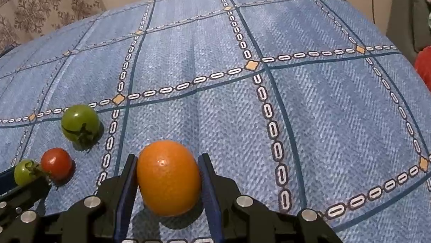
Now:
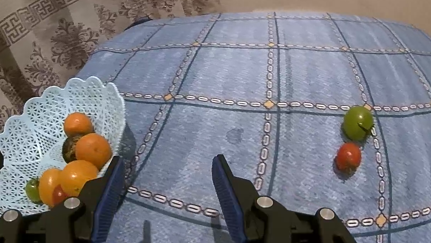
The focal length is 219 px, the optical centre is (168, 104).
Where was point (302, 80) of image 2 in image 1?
[67, 84]
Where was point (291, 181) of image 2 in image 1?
hidden
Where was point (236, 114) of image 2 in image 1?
[11, 130]
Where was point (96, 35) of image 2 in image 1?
out of view
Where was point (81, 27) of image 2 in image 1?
out of view
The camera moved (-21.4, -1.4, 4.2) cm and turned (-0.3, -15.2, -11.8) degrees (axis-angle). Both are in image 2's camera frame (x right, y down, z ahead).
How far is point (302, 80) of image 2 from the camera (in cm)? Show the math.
Match in image 1: (67, 84)
Lens distortion: too large to triangulate
Depth by eye ≈ 23.2 cm
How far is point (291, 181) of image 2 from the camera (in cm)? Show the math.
Match in image 1: hidden, so can't triangulate
Depth by eye ≈ 15.8 cm
